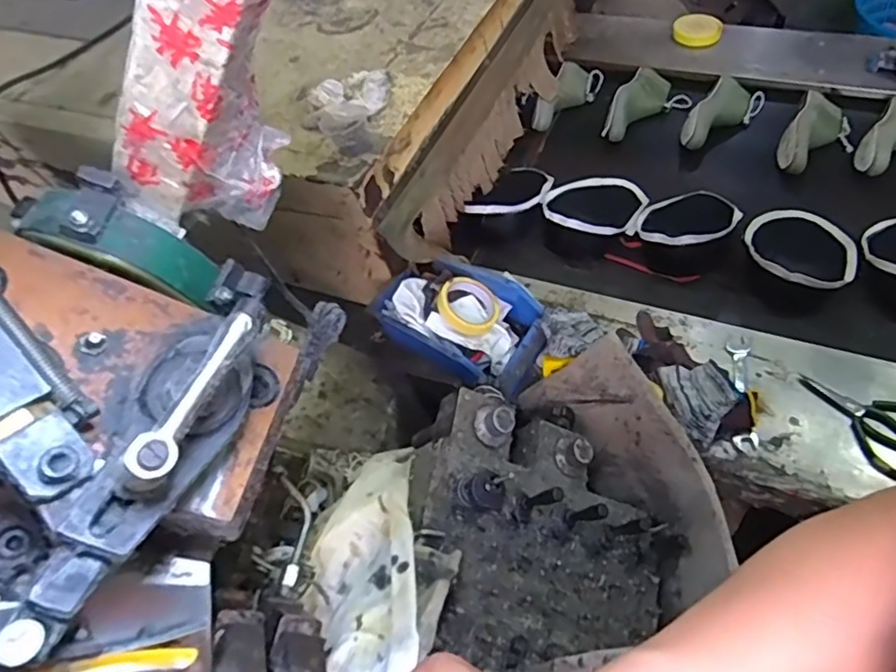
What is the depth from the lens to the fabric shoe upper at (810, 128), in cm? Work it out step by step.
Opposite edges: (829, 100), (786, 172)
True span across the line of sight ≈ 17.1 cm
Apparent span = √((829 - 786)² + (172 - 100)²) = 84 px
Focal length ≈ 610 px
Distance from the camera = focal length × true span / apparent span = 610 × 17.1 / 84 = 124.2 cm
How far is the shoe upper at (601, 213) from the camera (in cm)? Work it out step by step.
Opposite edges: (541, 202), (648, 201)
True span across the line of sight ≈ 20.3 cm
Apparent span = √((648 - 541)² + (202 - 201)²) = 107 px
Distance from the camera = focal length × true span / apparent span = 610 × 20.3 / 107 = 115.7 cm
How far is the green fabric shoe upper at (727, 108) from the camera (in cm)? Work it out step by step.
Opposite edges: (744, 88), (688, 150)
True span across the line of sight ≈ 17.7 cm
Apparent span = √((744 - 688)² + (150 - 88)²) = 84 px
Distance from the camera = focal length × true span / apparent span = 610 × 17.7 / 84 = 128.5 cm
